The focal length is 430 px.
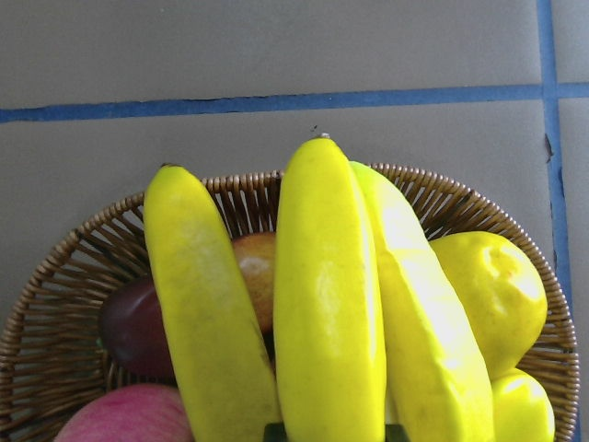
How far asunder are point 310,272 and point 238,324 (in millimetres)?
51

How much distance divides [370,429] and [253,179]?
136 millimetres

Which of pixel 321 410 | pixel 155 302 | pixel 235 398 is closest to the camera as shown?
pixel 321 410

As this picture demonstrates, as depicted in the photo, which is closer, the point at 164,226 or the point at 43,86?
the point at 164,226

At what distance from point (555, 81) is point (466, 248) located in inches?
6.23

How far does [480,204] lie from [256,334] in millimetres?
142

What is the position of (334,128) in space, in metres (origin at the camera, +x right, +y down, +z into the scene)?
(0.025, -0.059, 0.275)

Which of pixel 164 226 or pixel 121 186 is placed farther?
pixel 121 186

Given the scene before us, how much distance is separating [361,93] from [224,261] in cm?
15.5

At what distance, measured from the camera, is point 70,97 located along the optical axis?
26.7 cm

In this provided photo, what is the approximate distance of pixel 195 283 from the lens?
178mm

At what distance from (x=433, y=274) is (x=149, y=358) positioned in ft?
0.464

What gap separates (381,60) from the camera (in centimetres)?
27.8

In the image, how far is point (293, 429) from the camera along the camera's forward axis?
0.440 feet

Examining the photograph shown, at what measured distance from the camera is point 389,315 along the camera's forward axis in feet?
0.576

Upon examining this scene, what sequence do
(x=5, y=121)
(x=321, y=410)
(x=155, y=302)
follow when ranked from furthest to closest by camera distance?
(x=5, y=121)
(x=155, y=302)
(x=321, y=410)

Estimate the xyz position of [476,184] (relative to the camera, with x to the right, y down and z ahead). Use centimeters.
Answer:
(11.9, -2.3, 27.9)

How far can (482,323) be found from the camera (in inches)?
7.60

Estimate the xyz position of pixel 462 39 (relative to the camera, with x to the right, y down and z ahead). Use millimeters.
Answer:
(110, -119, 281)

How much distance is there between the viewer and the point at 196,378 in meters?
0.170

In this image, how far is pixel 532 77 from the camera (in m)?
0.283

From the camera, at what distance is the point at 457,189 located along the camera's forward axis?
232mm

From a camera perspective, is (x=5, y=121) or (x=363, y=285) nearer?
(x=363, y=285)
